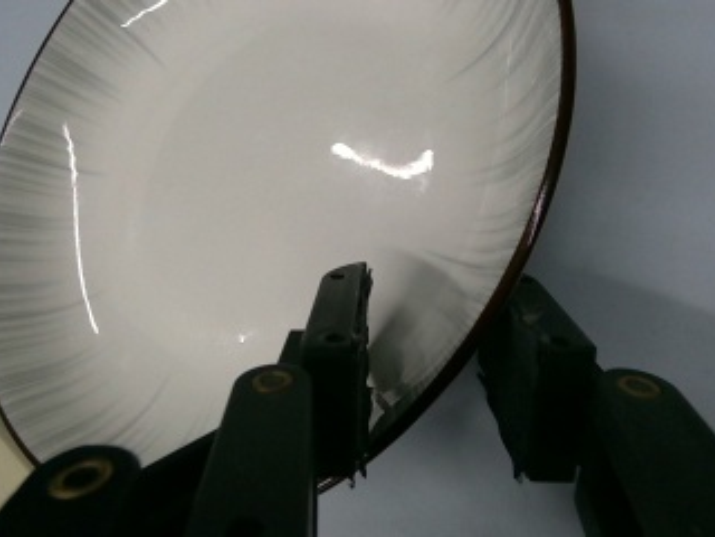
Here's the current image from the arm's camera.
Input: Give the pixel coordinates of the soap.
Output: Not in the image.
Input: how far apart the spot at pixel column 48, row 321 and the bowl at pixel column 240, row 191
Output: 7.0cm.
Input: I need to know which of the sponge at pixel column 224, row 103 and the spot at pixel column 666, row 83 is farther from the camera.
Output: No sponge visible.
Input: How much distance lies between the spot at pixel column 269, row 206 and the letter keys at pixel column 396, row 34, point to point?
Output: No letter keys in view.
